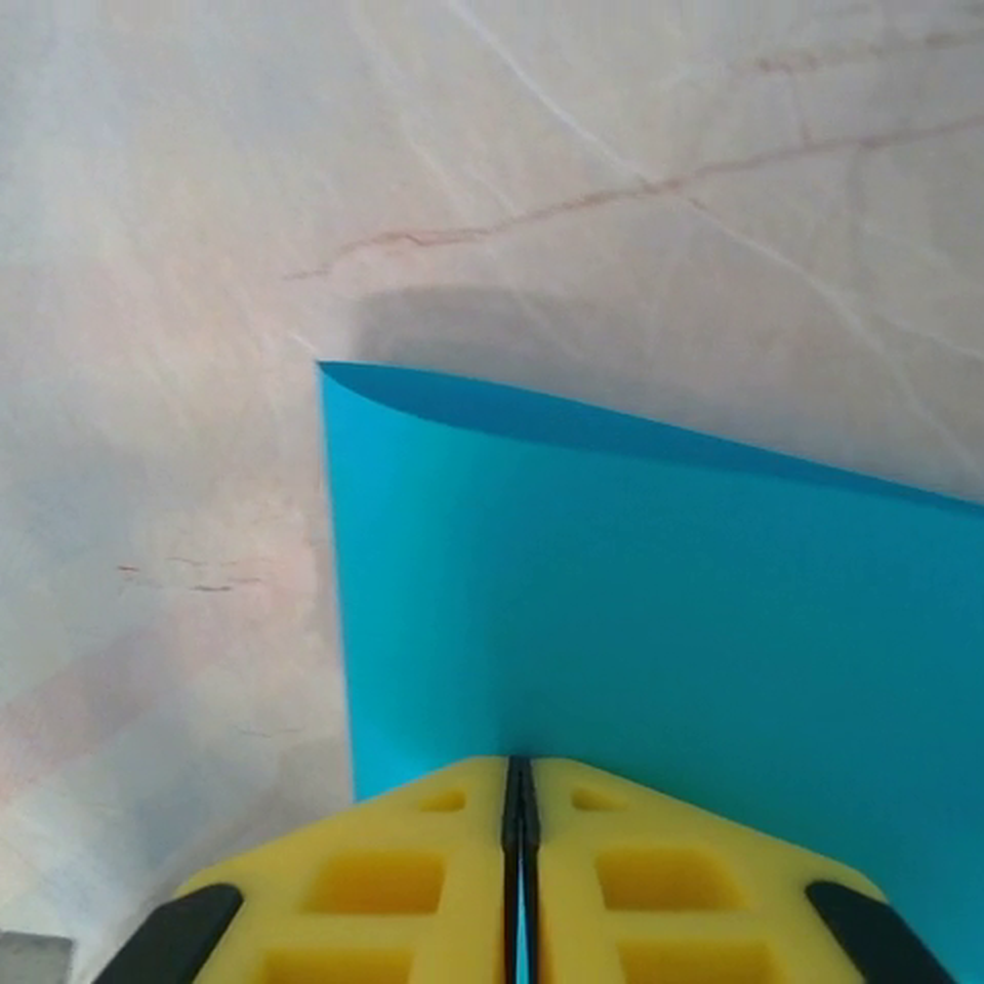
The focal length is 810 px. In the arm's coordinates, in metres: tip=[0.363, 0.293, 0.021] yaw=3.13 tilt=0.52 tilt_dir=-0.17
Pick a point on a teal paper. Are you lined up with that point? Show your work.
Teal paper: pixel (907, 681)
Where the gripper would land: (549, 760)
Offset right in the image ≈ 0.037 m
Offset up in the image ≈ 0.024 m
Image right, in the arm's axes = (cos(yaw), sin(yaw)) = (cos(3.13), sin(3.13)) = (-1.000, 0.012)
Image up, in the arm's axes = (-sin(yaw), cos(yaw)) = (-0.012, -1.000)
Move = offset right · image right + offset up · image up = 0.037 · (-1.000, 0.012) + 0.024 · (-0.012, -1.000) = (-0.037, -0.024) m
New position = tip + move = (0.363, 0.293) + (-0.037, -0.024) = (0.326, 0.269) m
Length of the move = √((-0.037)² + (-0.024)²) = 0.044 m
Lined up (within 0.02 m)? 0.044 ≥ 0.02, so no
